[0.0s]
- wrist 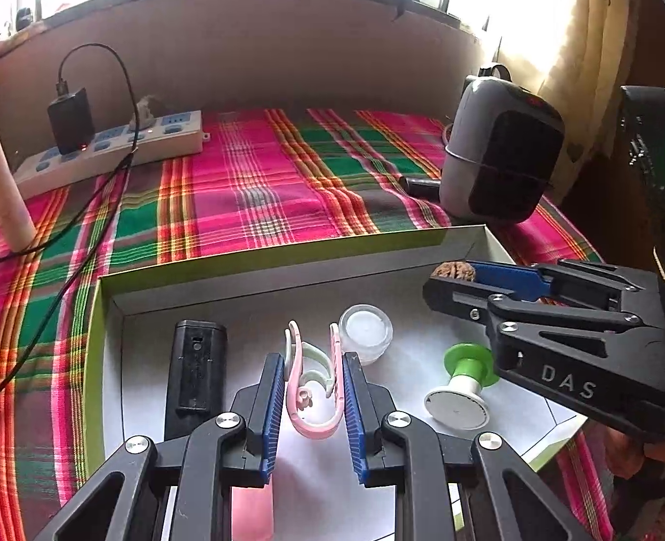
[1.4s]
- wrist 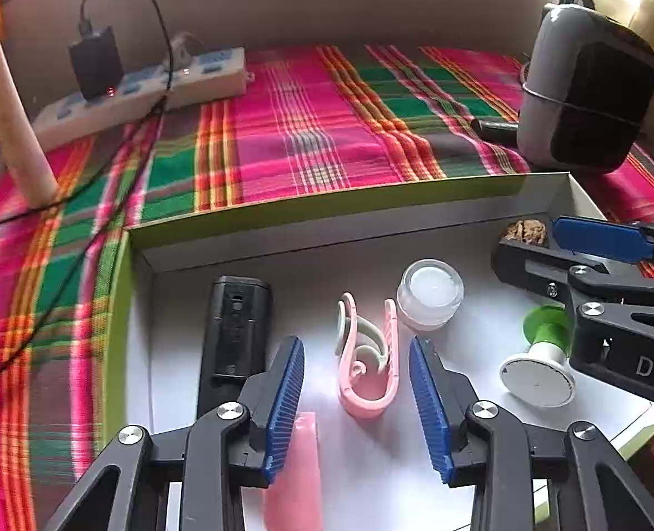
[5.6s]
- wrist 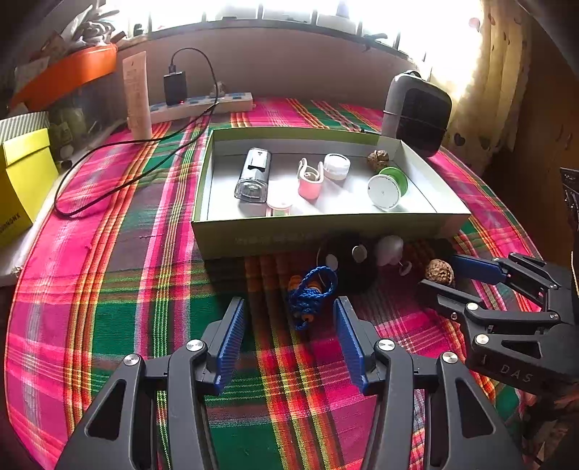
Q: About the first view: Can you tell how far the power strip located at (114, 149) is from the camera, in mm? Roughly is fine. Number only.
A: 229
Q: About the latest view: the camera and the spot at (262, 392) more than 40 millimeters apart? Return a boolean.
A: true
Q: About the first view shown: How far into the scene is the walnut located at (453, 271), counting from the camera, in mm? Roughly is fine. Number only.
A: 159
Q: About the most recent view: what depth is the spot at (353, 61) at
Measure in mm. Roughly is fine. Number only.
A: 438
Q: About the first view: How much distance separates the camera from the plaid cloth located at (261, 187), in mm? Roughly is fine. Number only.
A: 240
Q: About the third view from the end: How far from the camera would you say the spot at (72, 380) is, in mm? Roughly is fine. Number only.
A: 110
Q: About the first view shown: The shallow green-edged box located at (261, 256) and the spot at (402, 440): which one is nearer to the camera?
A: spot at (402, 440)
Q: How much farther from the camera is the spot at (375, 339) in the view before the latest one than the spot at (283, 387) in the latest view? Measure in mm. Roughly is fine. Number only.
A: 31
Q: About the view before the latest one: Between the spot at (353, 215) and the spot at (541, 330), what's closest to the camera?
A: spot at (541, 330)
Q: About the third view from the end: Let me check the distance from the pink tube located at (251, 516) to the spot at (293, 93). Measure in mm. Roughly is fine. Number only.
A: 501
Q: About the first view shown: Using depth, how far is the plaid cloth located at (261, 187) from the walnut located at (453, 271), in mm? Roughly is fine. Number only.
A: 165
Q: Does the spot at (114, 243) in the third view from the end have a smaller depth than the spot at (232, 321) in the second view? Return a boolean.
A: false
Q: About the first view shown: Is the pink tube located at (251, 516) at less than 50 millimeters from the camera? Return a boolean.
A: false
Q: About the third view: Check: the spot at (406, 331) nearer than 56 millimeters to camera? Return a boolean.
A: false
